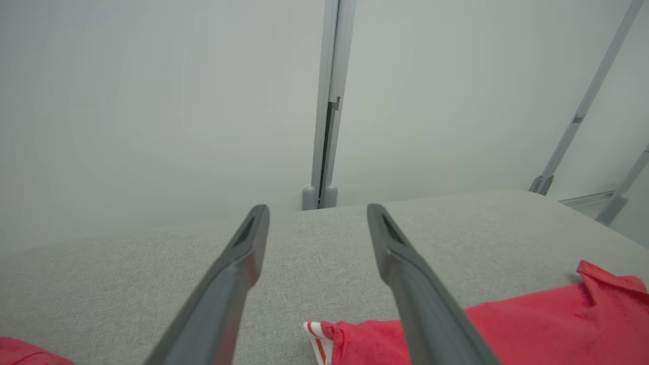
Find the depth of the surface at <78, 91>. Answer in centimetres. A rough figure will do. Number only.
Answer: 47
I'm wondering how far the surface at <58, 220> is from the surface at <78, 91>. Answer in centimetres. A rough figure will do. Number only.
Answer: 34
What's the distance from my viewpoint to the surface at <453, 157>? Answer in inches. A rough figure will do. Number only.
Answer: 34
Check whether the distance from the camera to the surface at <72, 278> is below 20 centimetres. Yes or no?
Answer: no
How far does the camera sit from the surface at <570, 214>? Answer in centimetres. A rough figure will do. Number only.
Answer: 52
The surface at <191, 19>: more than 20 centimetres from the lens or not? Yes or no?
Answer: yes
